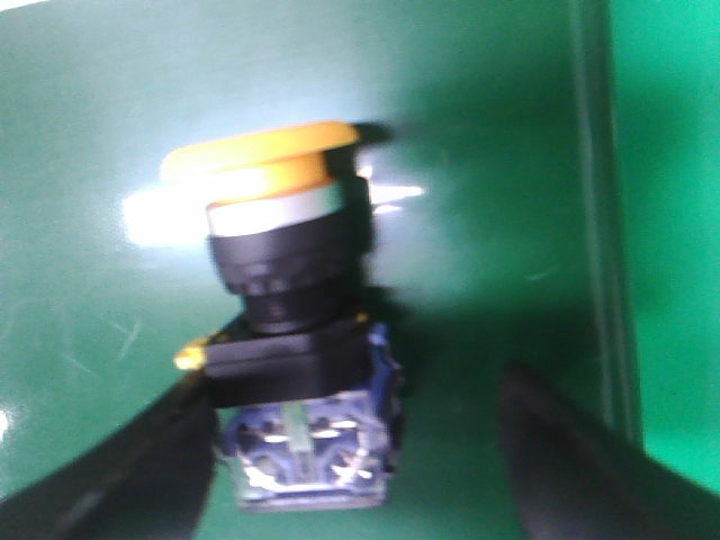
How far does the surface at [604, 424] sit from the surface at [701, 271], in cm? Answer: Close to 12.8 cm.
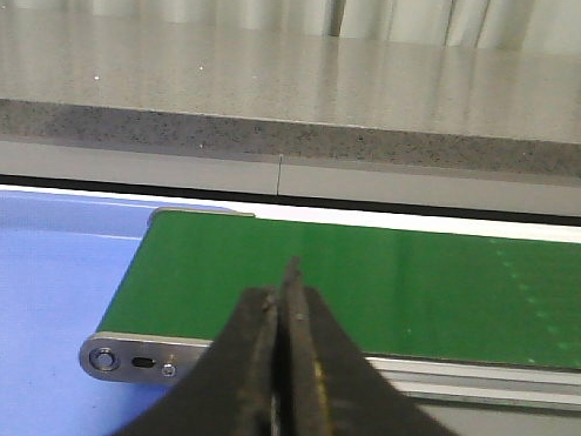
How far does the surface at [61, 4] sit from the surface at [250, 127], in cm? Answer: Close to 72.9 cm.
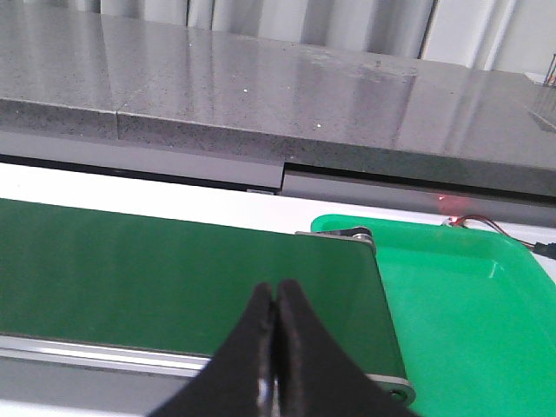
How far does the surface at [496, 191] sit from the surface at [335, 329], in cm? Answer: Close to 41.5 cm.
